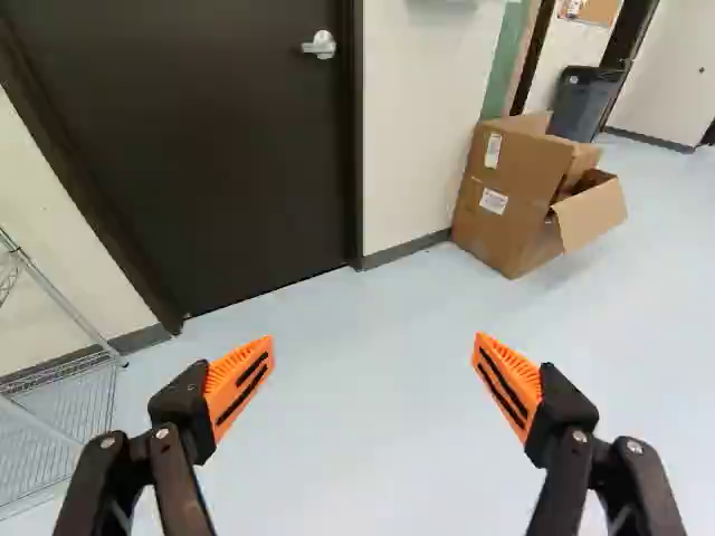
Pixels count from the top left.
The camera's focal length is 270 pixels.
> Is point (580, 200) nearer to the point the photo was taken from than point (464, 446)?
No
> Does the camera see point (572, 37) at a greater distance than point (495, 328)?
Yes
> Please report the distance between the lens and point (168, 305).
It's about 1.13 meters away.
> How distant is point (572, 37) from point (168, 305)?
They're about 3.82 meters apart.
